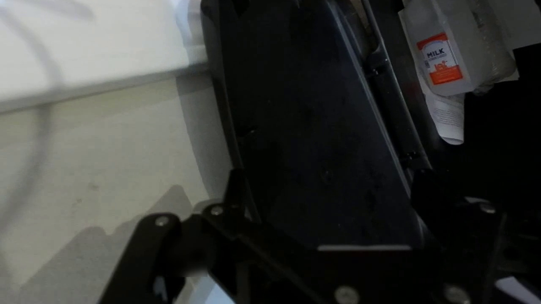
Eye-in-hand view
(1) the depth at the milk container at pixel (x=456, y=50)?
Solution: 61.1 cm
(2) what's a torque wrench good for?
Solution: it lets you tighten a bolt to a set amount of torque so it isn't too loose or too tight.
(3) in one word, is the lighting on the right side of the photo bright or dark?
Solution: dark
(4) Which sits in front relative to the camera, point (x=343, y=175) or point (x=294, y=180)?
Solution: point (x=294, y=180)
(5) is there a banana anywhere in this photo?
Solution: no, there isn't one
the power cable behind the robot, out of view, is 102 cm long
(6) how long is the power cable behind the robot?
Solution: 102 cm
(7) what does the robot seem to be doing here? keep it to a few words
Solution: maybe reaching toward a dark panel
